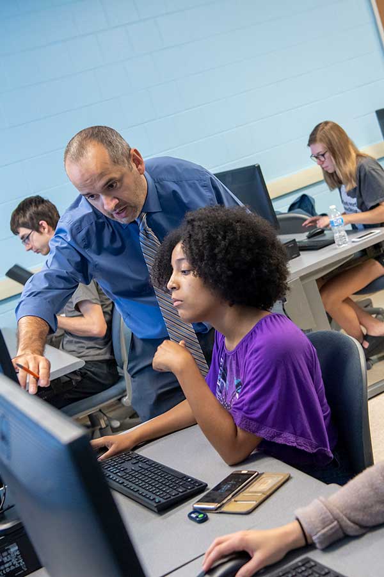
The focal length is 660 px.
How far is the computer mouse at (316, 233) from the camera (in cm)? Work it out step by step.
Edge pixels: (306, 236), (324, 229)
Actual span parallel to the image plane ≈ 10.6 cm
Apparent span = √((324 − 306)² + (236 − 229)²) = 19 px
Distance = focal length × actual span / apparent span = 660 × 10.6 / 19 = 368.2 cm
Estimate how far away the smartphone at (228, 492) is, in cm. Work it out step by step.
Edge pixels: (201, 510), (249, 470)
Actual span parallel to the image plane ≈ 11.8 cm
Apparent span = √((249 − 201)² + (510 − 470)²) = 62 px
Distance = focal length × actual span / apparent span = 660 × 11.8 / 62 = 125.6 cm
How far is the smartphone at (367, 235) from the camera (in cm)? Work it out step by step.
Edge pixels: (351, 241), (380, 229)
Actual span parallel to the image plane ≈ 15.9 cm
Apparent span = √((380 − 351)² + (241 − 229)²) = 31 px
Distance = focal length × actual span / apparent span = 660 × 15.9 / 31 = 338.5 cm
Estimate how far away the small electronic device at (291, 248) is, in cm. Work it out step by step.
Edge pixels: (289, 239), (294, 258)
Actual span parallel to the image plane ≈ 9.8 cm
Apparent span = √((294 − 289)² + (258 − 239)²) = 20 px
Distance = focal length × actual span / apparent span = 660 × 9.8 / 20 = 323.4 cm
